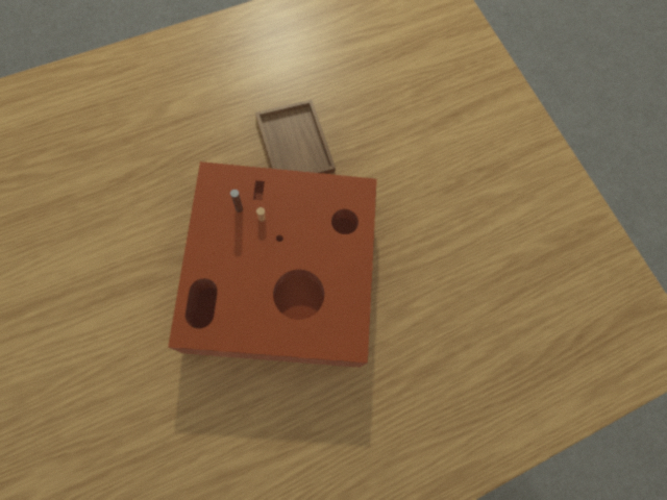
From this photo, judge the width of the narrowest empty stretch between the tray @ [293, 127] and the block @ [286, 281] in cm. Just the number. 0.6
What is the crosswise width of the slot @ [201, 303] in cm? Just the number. 2.7
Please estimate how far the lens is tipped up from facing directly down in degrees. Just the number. 18
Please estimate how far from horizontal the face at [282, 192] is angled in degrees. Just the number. 0
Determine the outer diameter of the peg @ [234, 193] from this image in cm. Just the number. 0.8
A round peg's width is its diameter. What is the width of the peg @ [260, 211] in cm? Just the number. 0.8
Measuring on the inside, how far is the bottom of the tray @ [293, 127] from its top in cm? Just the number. 0.8
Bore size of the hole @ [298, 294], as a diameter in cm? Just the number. 4.9
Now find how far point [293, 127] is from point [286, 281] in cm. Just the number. 20.0
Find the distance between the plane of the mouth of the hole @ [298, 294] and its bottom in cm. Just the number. 2.6
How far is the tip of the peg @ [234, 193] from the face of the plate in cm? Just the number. 3.9
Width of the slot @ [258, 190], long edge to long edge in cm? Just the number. 0.9
